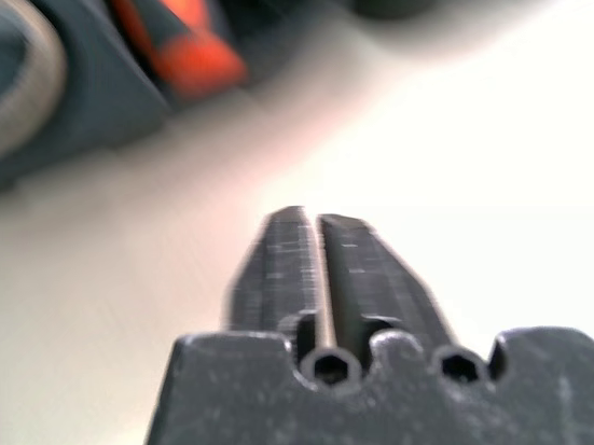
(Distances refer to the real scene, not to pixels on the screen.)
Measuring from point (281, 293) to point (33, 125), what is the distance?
9.4 cm

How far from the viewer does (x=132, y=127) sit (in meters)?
0.126

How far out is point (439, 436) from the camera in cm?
4.4

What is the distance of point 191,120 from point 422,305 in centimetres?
9.7

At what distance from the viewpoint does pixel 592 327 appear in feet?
0.456

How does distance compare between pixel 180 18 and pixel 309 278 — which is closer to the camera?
pixel 309 278

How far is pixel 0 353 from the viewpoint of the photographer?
0.364 ft

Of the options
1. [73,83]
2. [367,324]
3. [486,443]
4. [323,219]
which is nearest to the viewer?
[486,443]

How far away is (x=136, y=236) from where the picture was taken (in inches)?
4.88

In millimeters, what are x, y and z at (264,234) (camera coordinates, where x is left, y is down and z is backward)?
(7, 2, -87)

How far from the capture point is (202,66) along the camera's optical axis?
0.403 feet

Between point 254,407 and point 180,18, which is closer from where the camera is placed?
point 254,407

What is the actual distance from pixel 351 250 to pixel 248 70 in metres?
0.080

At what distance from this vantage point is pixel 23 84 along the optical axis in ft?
0.354

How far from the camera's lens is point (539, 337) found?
0.055m

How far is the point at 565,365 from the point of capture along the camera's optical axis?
52mm

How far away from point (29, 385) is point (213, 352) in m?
0.087

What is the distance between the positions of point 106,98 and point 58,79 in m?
0.013

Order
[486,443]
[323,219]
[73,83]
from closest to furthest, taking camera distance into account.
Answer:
[486,443]
[323,219]
[73,83]

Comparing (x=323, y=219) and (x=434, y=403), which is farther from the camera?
(x=323, y=219)

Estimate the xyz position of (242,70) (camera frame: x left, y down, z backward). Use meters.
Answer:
(0.017, -0.048, -0.132)

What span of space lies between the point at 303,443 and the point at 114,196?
10.4 cm

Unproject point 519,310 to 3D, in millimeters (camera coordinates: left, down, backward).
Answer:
(-70, 28, -137)
